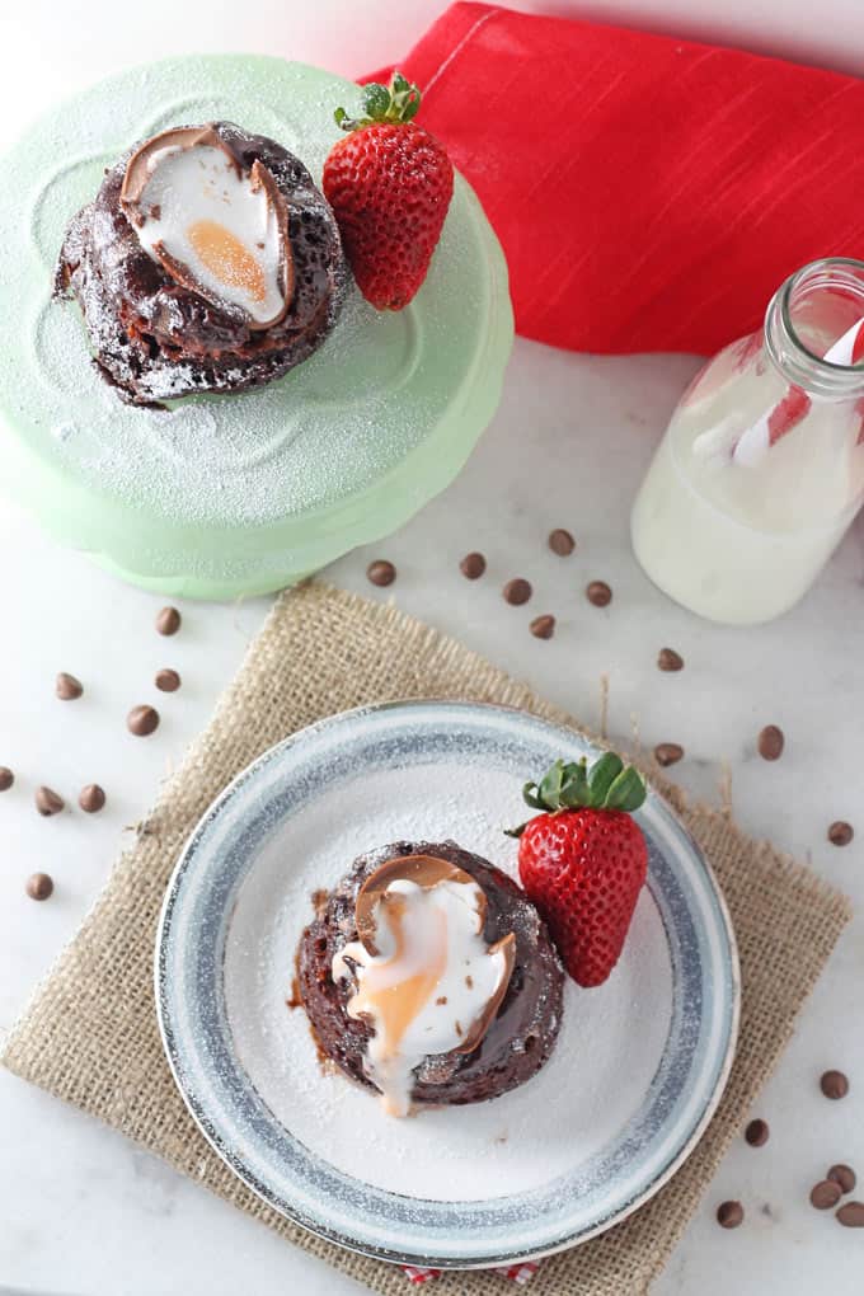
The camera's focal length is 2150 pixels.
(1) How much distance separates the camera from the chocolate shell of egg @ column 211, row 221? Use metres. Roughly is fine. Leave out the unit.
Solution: 0.58
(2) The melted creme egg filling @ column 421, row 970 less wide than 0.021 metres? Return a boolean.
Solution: false
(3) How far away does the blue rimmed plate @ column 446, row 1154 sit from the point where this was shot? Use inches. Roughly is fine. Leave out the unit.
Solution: 27
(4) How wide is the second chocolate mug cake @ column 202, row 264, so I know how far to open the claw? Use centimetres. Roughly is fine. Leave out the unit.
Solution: 7
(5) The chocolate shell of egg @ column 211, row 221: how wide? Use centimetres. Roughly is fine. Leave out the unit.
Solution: 4
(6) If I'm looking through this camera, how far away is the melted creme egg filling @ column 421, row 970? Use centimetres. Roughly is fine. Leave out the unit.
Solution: 62
